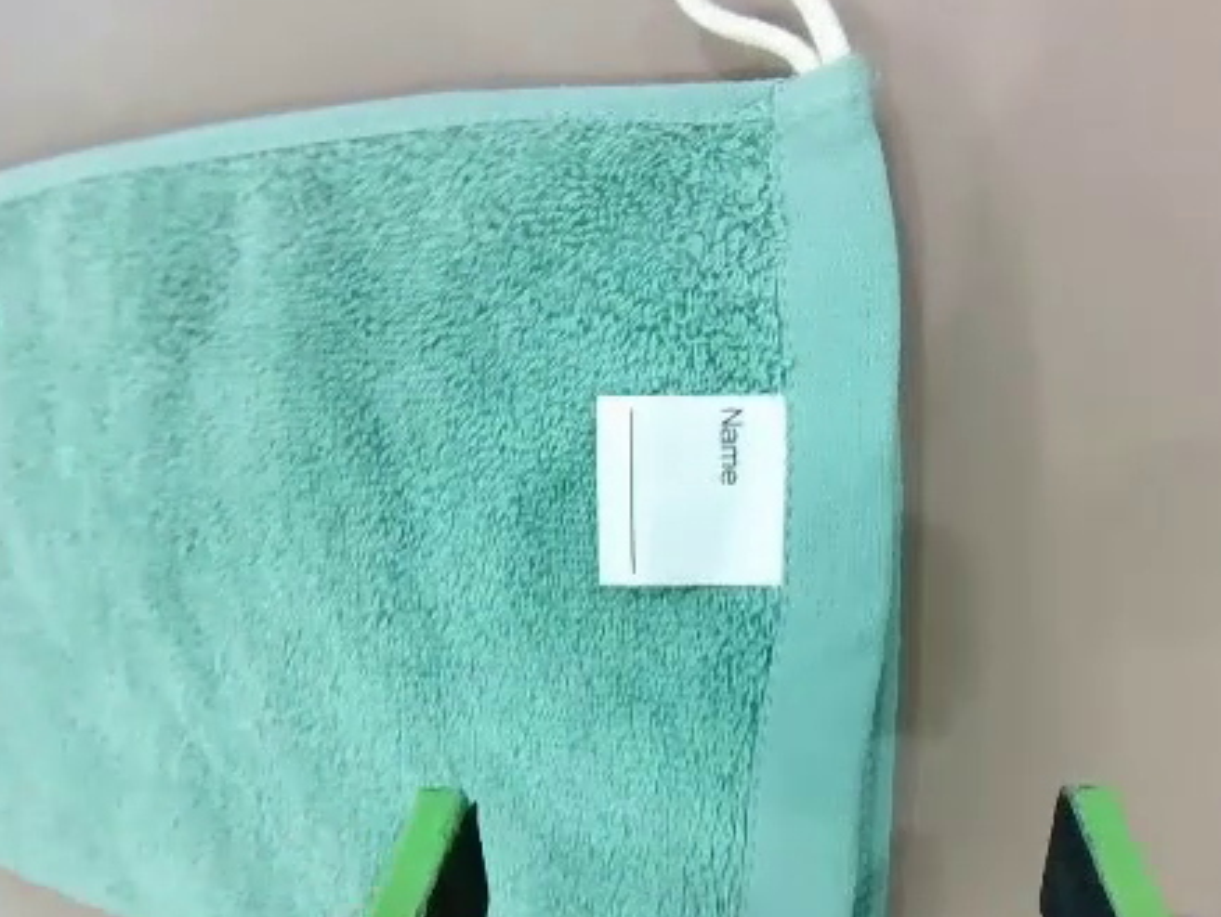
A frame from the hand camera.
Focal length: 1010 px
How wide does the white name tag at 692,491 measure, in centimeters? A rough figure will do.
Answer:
3
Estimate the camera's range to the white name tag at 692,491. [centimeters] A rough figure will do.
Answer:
17
